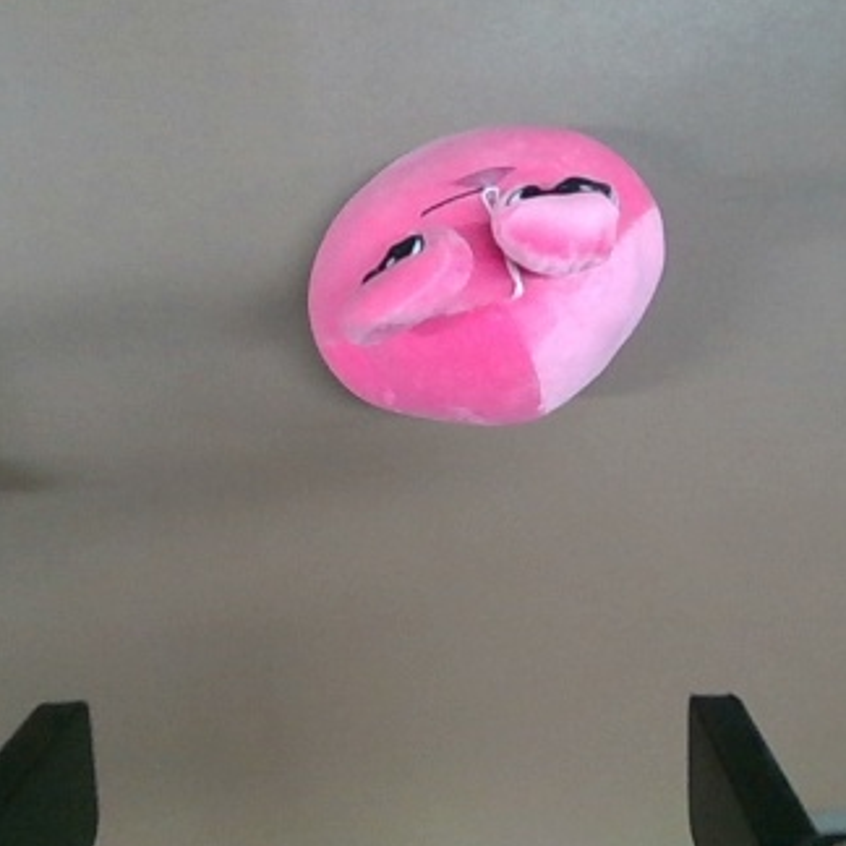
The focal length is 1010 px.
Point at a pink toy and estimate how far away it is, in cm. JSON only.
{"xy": [481, 280], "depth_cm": 43.8}
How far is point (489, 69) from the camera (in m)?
0.575
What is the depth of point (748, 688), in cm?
65.5
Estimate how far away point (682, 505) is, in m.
0.629
